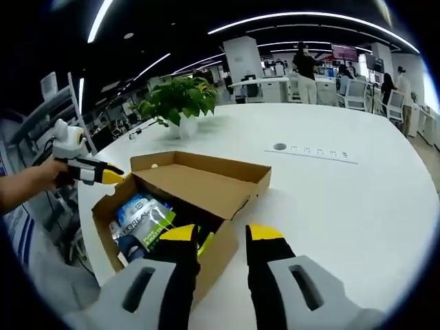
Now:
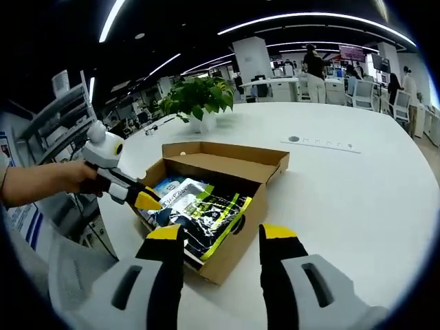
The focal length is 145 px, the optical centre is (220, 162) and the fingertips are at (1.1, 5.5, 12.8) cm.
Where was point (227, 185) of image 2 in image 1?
[190, 212]
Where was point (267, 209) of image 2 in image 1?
[237, 244]
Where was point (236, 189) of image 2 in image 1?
[200, 219]
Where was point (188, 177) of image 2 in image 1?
[154, 196]
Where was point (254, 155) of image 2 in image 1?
[231, 170]
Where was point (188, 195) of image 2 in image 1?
[151, 220]
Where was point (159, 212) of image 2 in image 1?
[121, 237]
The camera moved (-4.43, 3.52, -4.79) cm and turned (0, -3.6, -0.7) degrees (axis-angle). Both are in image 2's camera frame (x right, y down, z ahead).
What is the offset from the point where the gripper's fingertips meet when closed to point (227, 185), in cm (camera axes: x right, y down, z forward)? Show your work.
In image 1: (190, 212)
Lens distortion: small
With the camera's turn undone = (190, 212) rotated by (0, 3.6, 0.7) degrees = (199, 211)
Parallax in x = 199 - 227 = -28 px
Pixels from centre = 199 - 220 = -21 px
Depth = (focal length · move right - pixels from centre · move ahead) / parallax = (145 · (-4.43) - (-21) · (-4.79)) / (-28) = (-642.35 - 100.59) / (-28) = -742.94 / (-28) = 26.5 cm
Right of the camera = (x - centre x) · depth / focal length = (227 - 220) · 26.5 / 145 = 1.3 cm
Down from the camera = (y - centre y) · depth / focal length = (185 - 162) · 26.5 / 145 = 4.2 cm
Offset = (right, down, depth) - fingertips = (1.3, 4.2, 26.5) - (1.1, 5.5, 12.8) = (0.2, -1.3, 13.7) cm
Is that point where the fingertips would close? no
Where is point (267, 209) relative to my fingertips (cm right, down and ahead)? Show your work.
In image 1: (237, 244)
Lens distortion: too large to triangulate
Depth ≈ 23.9 cm
Right of the camera ≈ 8.2 cm
Down from the camera ≈ 8.3 cm
Offset = (right, down, depth) - fingertips = (8.2, 8.3, 23.9) - (1.1, 5.5, 12.8) = (7.1, 2.8, 11.1) cm
Is that point where the fingertips would close? no
